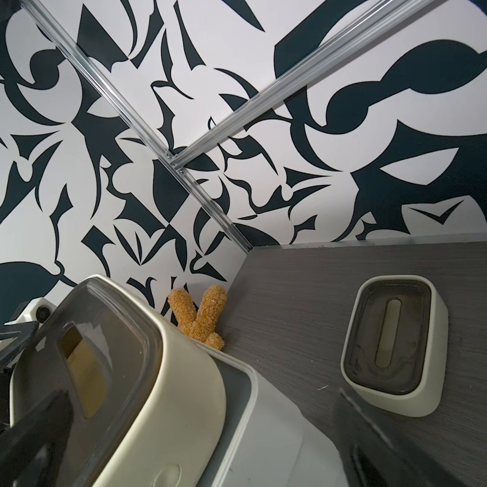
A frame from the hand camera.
Looking at this picture, how long is the dark lid at pixel (386, 350)? -> About 7.1 in.
